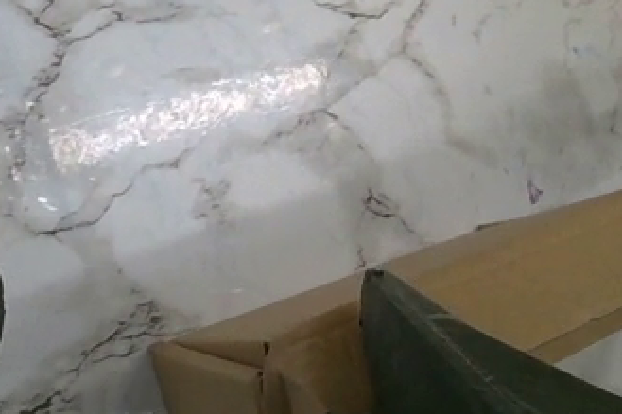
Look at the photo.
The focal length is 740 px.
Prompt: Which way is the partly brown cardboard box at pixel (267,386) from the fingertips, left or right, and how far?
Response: Right 1.8 cm.

